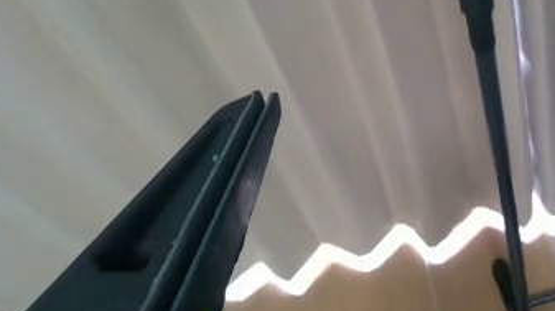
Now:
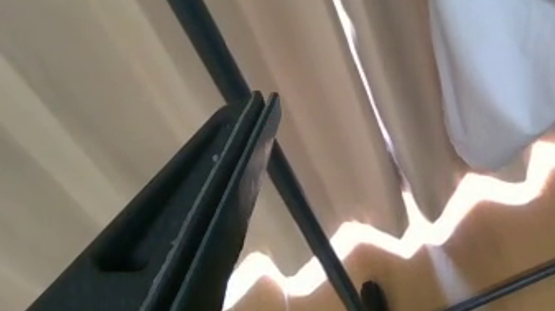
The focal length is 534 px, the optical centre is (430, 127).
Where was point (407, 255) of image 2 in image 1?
[527, 241]
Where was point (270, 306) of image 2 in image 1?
[414, 270]
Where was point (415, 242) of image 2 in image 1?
[536, 230]
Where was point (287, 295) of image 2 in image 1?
[427, 262]
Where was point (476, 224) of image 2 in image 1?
out of view
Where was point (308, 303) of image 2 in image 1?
[446, 270]
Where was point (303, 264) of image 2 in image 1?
[443, 237]
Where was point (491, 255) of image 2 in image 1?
out of view
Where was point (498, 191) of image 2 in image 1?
out of view
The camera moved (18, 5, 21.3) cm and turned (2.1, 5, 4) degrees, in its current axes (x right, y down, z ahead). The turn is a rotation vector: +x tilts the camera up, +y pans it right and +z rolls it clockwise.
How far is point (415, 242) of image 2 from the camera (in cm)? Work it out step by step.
In image 1: (536, 230)
Lens distortion: small
Corrected for the turn = (536, 230) rotated by (-2.1, -5, -4) degrees = (496, 243)
Parallax in x = 496 - 415 = 81 px
Pixels from centre = 496 - 430 = 66 px
Depth = (focal length * move right - pixels from centre * move ahead) / parallax = (534 * 18 - 66 * 21.3) / 81 = (9612 - 1405.8) / 81 = 8206.2 / 81 = 101.3 cm
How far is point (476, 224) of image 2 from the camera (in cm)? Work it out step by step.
In image 1: out of view, so can't triangulate
Estimated depth ~ 100.3 cm
